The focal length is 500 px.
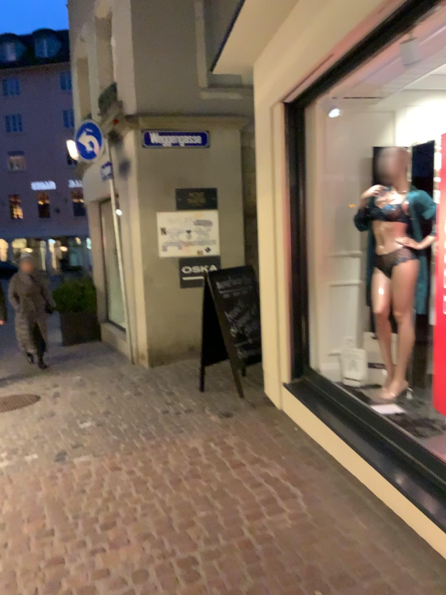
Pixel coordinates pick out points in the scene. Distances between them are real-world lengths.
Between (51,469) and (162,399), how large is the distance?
62.9 inches

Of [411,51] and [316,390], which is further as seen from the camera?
[316,390]

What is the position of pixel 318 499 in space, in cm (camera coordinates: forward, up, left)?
(265, -111, -51)

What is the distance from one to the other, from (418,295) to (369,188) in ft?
2.75

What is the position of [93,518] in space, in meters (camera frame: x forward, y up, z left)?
(2.69, -1.23, 0.70)

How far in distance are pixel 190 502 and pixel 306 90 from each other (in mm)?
2751

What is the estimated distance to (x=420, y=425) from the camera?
337 centimetres

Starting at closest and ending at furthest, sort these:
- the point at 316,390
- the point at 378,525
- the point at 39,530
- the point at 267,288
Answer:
the point at 378,525 < the point at 39,530 < the point at 316,390 < the point at 267,288

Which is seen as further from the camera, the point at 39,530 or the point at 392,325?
the point at 392,325

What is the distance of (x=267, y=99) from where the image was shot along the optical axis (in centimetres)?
402

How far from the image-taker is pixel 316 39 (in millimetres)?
2957

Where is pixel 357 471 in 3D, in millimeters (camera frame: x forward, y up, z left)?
(2875, -1046, -786)

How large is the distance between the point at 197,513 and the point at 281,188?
251 centimetres

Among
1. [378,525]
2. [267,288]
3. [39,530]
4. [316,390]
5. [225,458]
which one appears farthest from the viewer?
[267,288]

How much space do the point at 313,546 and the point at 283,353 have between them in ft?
6.68

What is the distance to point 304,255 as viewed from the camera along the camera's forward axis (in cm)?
405

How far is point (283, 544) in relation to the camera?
2.28m

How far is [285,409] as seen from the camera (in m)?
3.95

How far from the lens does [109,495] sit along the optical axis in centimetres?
295

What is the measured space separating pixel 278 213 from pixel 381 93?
1.17 m

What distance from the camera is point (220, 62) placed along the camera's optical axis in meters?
4.23

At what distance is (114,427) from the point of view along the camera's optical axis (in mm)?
4195

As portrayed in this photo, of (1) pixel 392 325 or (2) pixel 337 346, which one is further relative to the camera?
(2) pixel 337 346
